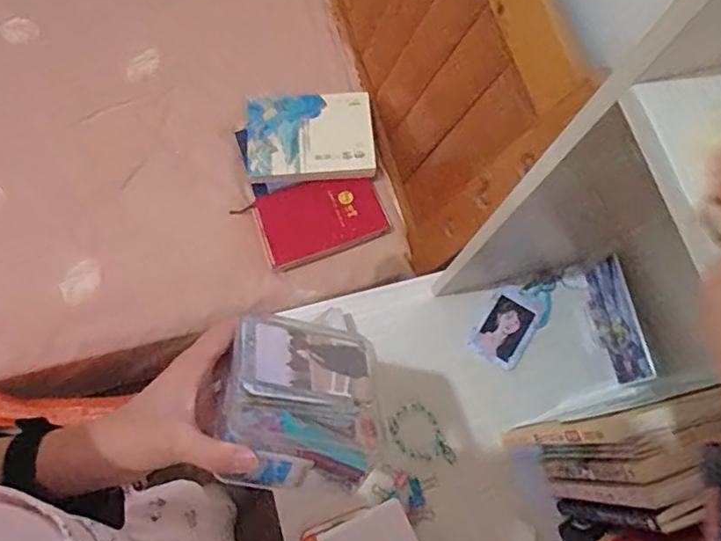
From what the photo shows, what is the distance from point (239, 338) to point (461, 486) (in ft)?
1.435

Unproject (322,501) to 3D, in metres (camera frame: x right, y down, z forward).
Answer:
(-0.046, 0.274, 0.707)

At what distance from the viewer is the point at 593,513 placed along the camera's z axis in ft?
2.130

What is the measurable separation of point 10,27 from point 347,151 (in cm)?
89.1

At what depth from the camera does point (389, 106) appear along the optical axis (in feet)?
3.642

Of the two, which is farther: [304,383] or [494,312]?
[494,312]

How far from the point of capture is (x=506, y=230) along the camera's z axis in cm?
75.7

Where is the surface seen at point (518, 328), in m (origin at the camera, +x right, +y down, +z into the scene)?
(0.207, 0.076, 0.800)

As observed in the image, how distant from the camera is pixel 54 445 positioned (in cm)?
37.0

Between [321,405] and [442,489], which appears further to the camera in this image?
[442,489]

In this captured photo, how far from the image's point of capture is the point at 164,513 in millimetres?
576

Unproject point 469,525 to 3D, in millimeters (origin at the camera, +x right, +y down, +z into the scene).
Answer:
(127, 302, 721)

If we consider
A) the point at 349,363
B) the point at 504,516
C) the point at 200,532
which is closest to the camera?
the point at 349,363

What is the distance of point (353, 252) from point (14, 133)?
1.018m

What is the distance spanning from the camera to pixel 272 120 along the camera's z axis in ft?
3.623

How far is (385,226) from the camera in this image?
1071mm

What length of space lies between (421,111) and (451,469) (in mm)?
600

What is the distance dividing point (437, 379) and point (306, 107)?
0.601 metres

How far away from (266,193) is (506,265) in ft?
1.627

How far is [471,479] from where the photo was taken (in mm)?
741

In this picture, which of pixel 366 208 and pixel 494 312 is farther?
pixel 366 208

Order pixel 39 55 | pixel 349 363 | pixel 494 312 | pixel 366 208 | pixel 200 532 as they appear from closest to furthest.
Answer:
1. pixel 349 363
2. pixel 200 532
3. pixel 494 312
4. pixel 366 208
5. pixel 39 55

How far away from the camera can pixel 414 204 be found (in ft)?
3.511
